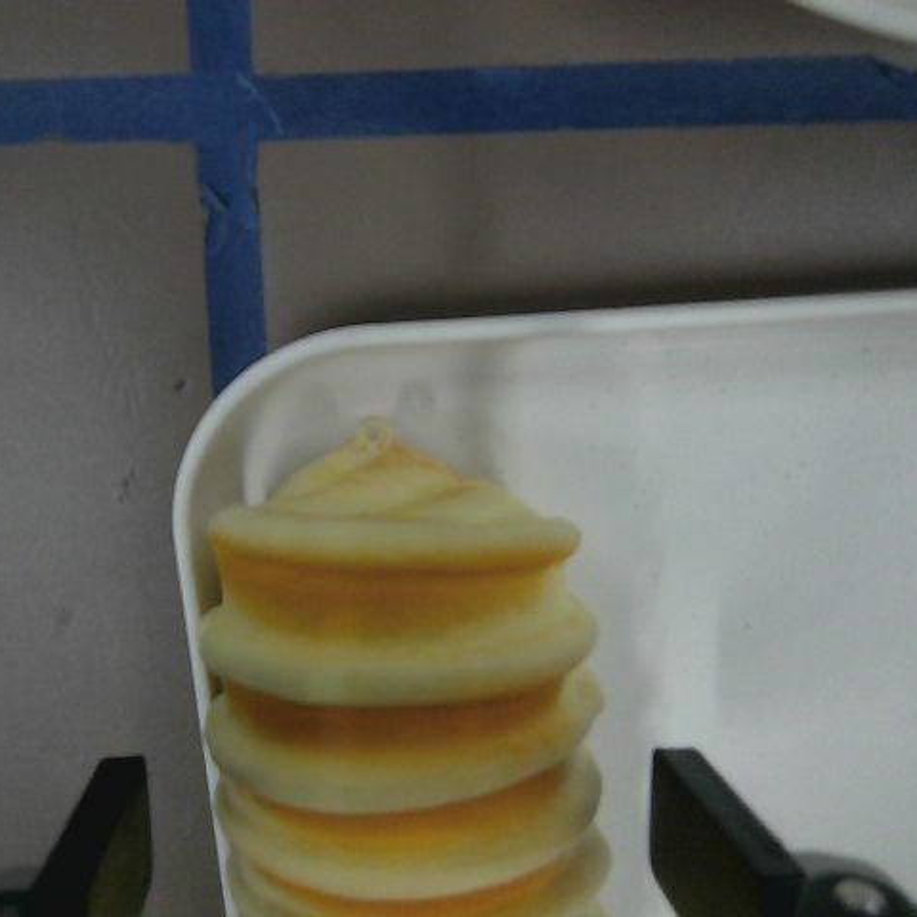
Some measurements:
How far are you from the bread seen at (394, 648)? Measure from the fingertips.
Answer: 1.8 in
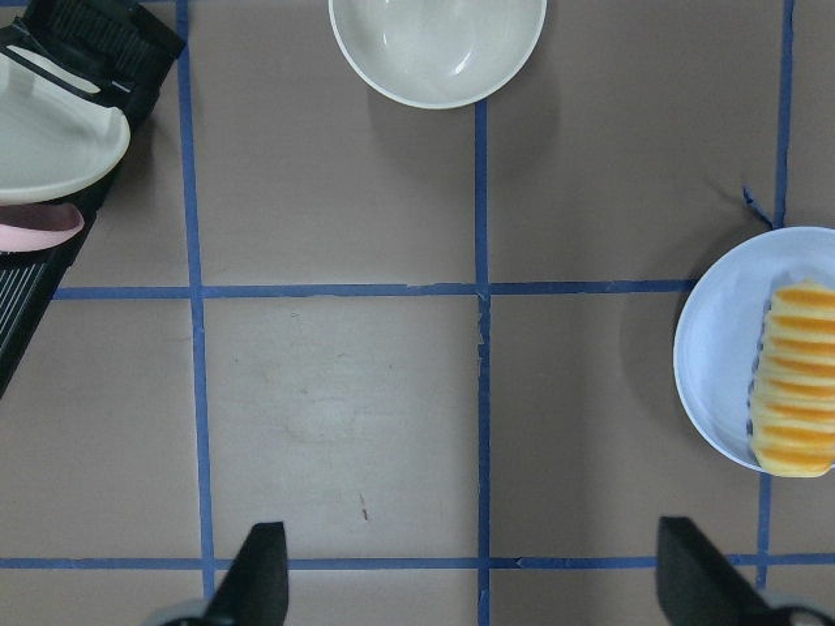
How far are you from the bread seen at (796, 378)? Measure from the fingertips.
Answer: 16.2 in
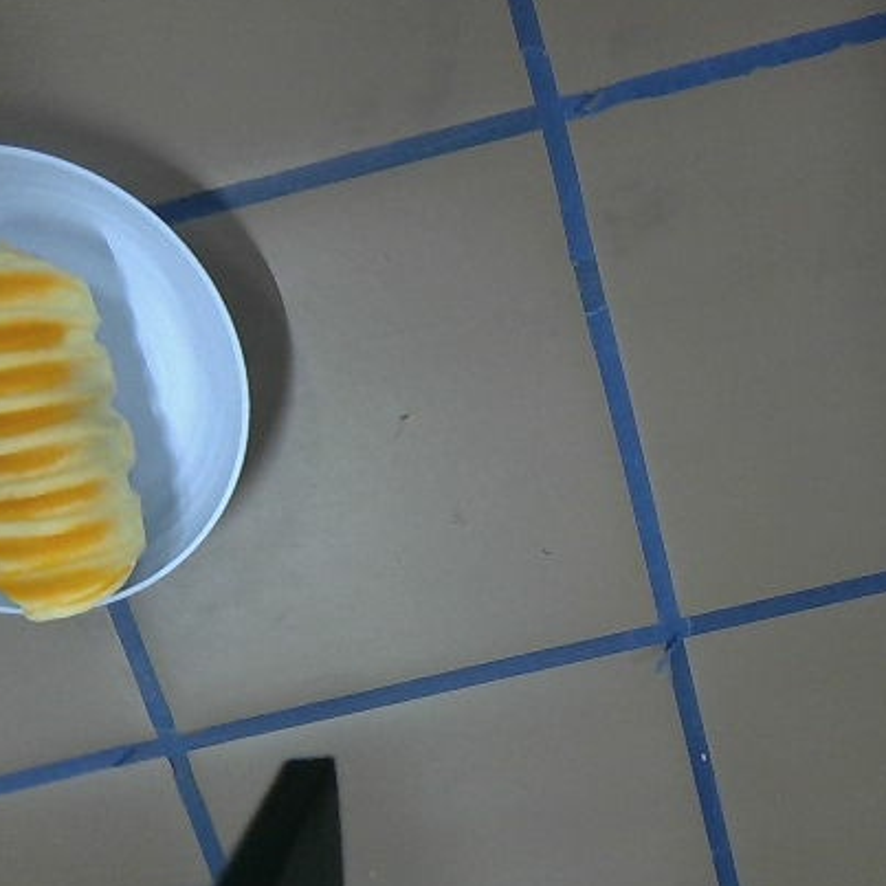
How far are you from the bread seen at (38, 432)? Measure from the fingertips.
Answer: 13.1 in
